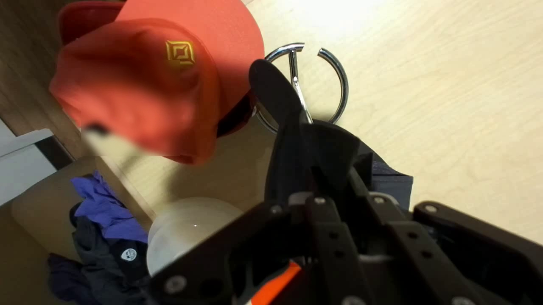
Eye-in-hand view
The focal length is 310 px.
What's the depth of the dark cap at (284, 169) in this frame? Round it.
19 cm
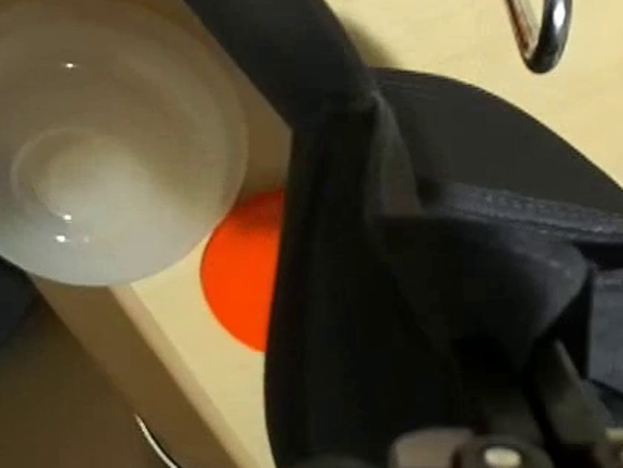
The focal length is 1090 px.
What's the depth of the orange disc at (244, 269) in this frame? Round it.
74 cm
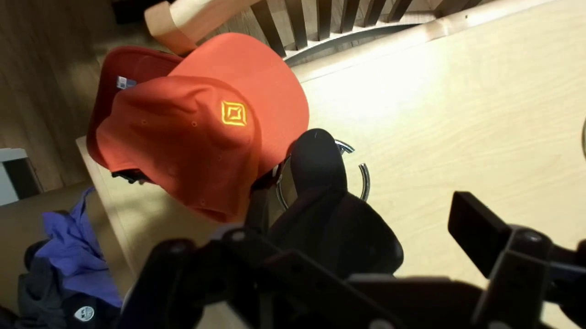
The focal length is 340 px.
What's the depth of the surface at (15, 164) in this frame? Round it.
125 cm
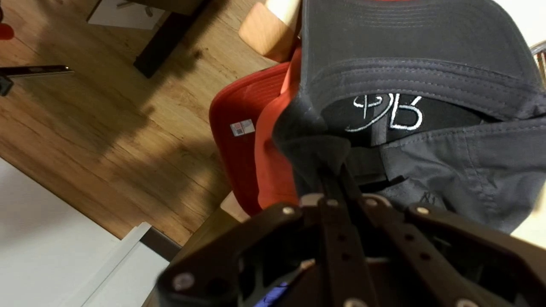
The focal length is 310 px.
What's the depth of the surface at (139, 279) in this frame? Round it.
114 cm
